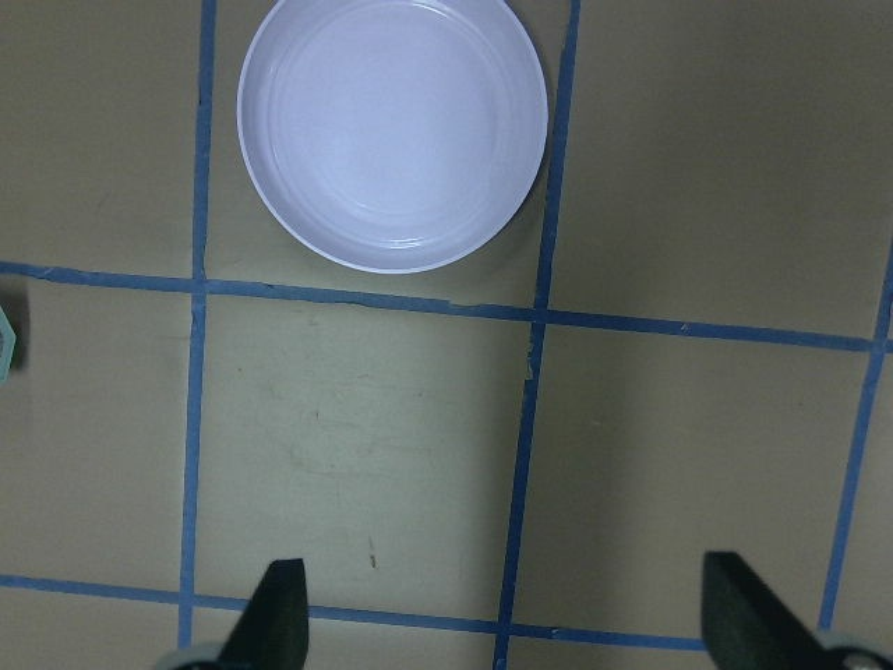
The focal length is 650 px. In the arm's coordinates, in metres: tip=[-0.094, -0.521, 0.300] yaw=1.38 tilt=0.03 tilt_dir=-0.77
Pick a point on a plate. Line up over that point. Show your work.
Plate: at (395, 115)
Where the gripper would land: (474, 361)
Error right in the picture ≈ -0.052 m
Error up in the picture ≈ 0.172 m
Picture right, in the arm's axes = (cos(yaw), sin(yaw)) = (cos(1.38), sin(1.38)) = (0.190, 0.982)
Picture up, in the arm's axes = (-sin(yaw), cos(yaw)) = (-0.982, 0.190)
Move = error right × picture right + error up × picture up = -0.052 × (0.190, 0.982) + 0.172 × (-0.982, 0.190) = (-0.179, -0.018) m
Target = tip + move = (-0.094, -0.521) + (-0.179, -0.018) = (-0.273, -0.539) m
Length of the move = √((-0.179)² + (-0.018)²) = 0.180 m
Already lined up (within 0.02 m)? 0.180 ≥ 0.02, so no
